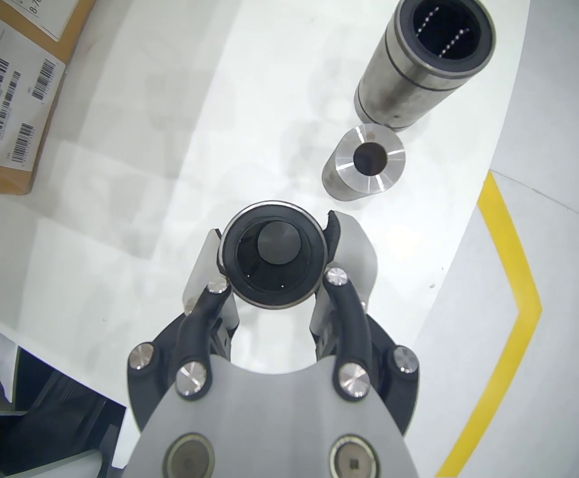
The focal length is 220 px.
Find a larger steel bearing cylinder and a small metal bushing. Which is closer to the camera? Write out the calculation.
Larger steel bearing cylinder: at (425, 61), depth: about 9.0 cm
Small metal bushing: at (364, 163), depth: about 12.4 cm
Depths: 9.0 < 12.4
Answer: larger steel bearing cylinder
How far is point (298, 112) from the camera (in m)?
0.164
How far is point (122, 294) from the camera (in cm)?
18.1
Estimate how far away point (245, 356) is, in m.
0.177
